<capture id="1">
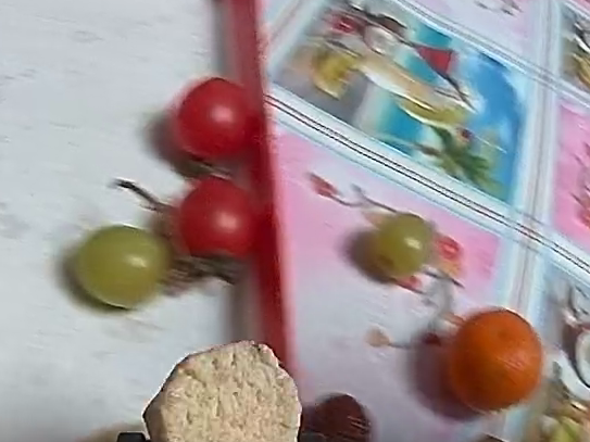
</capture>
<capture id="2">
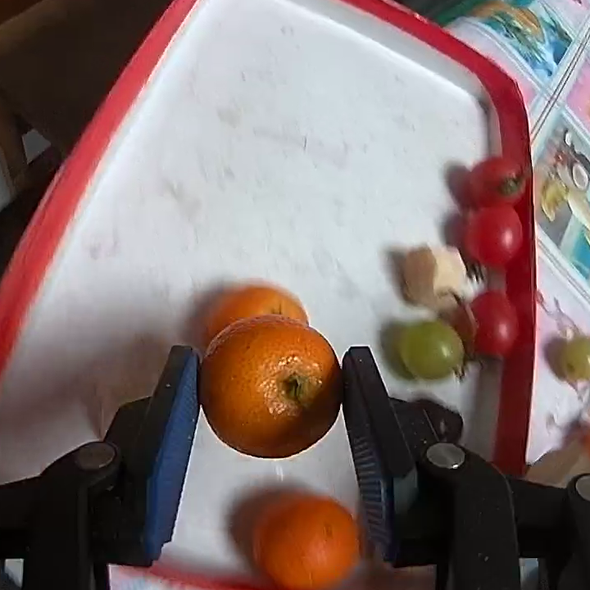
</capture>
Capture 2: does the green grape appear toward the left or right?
Right
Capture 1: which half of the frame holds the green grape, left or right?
Left
